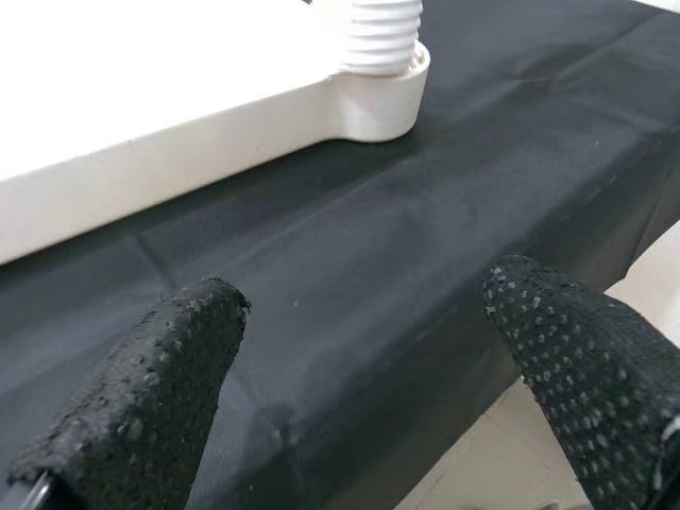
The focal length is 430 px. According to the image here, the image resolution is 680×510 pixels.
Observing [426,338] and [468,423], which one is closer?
[426,338]

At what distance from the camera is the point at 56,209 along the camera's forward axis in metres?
0.189

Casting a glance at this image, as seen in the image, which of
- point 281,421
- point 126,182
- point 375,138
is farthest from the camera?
point 375,138

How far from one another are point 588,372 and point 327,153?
202 millimetres

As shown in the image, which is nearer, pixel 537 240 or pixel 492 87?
pixel 537 240

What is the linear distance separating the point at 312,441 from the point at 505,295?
97 mm

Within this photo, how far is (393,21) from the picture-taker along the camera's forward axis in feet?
0.669

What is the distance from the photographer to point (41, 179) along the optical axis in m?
0.176

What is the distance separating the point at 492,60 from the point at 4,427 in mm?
348

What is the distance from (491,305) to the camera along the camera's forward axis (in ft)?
0.329

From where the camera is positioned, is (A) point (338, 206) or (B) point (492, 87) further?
(B) point (492, 87)

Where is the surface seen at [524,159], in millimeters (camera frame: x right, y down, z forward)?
(103, -53, 246)

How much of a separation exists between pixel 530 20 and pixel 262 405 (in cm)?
37.9

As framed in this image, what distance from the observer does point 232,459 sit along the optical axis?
0.469 feet

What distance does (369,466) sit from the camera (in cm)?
17.6

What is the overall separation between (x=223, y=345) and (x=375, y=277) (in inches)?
4.29

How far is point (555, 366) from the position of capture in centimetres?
7.7

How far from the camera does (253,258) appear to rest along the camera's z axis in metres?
0.199

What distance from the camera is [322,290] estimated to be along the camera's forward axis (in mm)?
186

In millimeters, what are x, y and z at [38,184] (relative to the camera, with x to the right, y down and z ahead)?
(-125, -28, 177)

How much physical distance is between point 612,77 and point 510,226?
18.2 centimetres

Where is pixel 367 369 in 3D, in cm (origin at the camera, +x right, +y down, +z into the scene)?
(0.9, 4.5, 16.8)

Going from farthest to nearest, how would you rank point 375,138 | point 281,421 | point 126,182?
1. point 375,138
2. point 126,182
3. point 281,421
